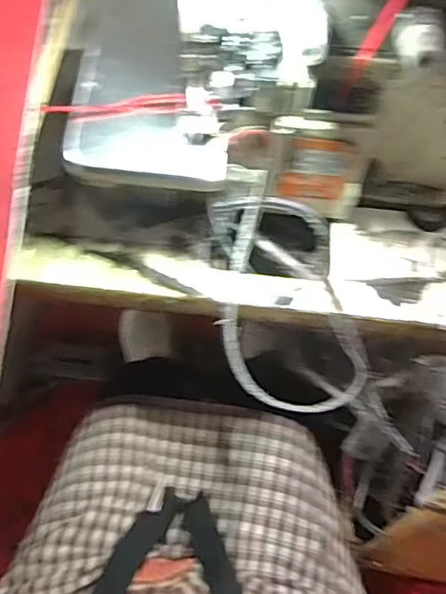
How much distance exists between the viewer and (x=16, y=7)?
17.12 inches

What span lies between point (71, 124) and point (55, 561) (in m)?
0.40

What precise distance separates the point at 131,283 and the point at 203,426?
23.7 cm

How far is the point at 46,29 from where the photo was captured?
0.42 metres

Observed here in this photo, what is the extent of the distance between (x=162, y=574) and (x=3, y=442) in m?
0.77

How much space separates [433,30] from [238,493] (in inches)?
18.01

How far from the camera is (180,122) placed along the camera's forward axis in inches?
16.08

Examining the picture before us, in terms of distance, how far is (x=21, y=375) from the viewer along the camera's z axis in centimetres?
118.8

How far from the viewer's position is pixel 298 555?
21.57 inches

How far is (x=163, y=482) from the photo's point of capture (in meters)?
0.61

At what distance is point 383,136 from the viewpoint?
427mm

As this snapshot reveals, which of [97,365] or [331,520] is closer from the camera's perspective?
[331,520]

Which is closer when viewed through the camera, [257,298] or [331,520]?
[257,298]

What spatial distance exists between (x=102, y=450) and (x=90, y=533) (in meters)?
0.08

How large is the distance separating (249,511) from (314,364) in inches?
6.56

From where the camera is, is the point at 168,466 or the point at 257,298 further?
the point at 168,466

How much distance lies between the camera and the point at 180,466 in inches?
24.51

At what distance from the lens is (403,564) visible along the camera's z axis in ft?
2.06

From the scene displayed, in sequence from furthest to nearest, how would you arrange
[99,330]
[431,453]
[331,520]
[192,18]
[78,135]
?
[99,330], [431,453], [331,520], [78,135], [192,18]

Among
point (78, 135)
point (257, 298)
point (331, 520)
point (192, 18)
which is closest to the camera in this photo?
point (192, 18)

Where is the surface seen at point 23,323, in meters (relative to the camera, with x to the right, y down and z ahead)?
(-0.437, 0.057, 1.183)

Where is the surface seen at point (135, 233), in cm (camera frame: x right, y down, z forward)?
(-8.0, -5.7, 49.3)

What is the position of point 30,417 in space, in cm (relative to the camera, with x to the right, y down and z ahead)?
(-42.3, 26.2, 119.3)
